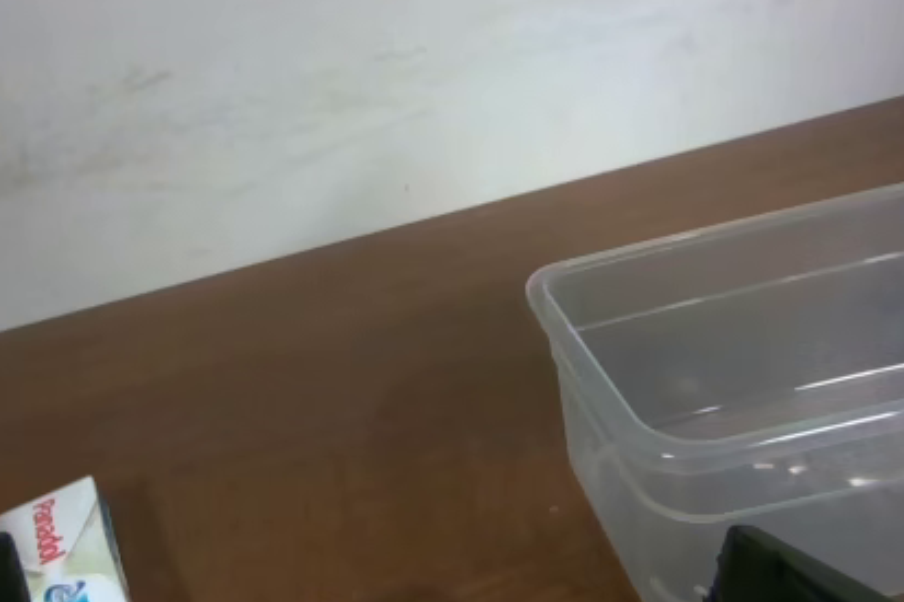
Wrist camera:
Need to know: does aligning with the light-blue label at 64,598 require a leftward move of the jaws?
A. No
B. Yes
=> B
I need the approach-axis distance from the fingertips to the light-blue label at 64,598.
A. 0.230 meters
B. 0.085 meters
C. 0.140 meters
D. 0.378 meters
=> C
